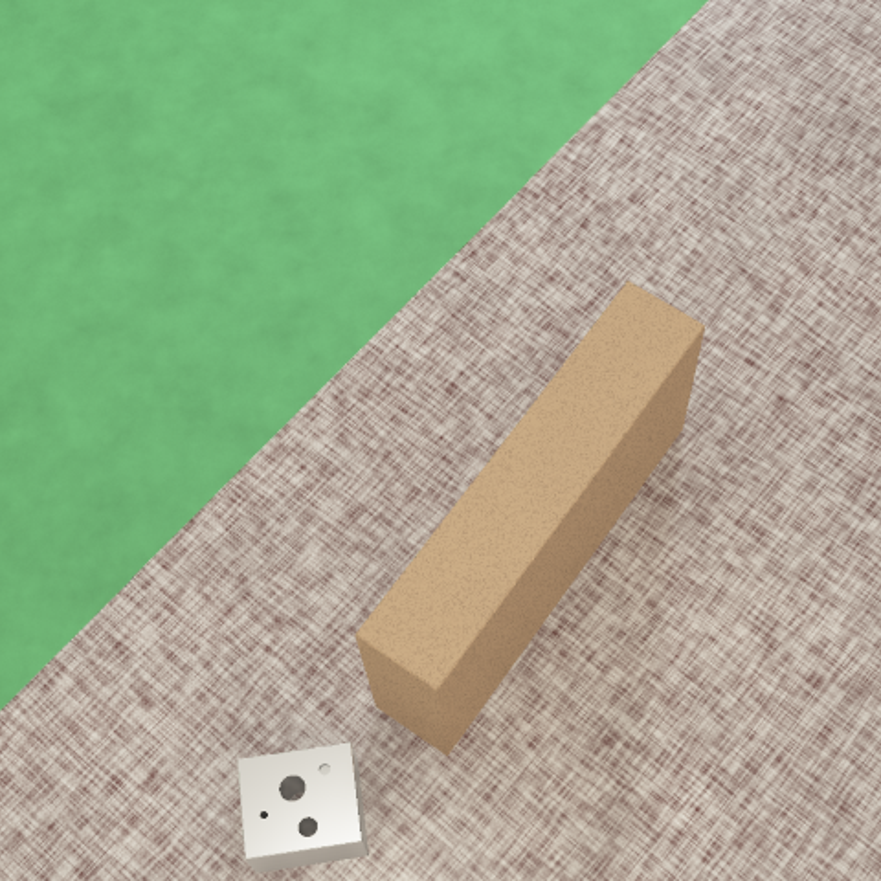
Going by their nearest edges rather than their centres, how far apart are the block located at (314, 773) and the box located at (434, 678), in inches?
1.2 in
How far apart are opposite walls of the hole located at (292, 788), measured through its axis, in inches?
0.5 in
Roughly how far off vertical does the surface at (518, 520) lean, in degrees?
90°
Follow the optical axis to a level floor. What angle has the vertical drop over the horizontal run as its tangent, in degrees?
65°
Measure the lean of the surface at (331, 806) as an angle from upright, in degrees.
90°
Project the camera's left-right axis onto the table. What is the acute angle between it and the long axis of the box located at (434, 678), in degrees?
54°
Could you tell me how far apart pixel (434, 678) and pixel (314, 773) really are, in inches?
4.5 in
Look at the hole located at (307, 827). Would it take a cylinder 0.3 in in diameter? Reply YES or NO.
YES
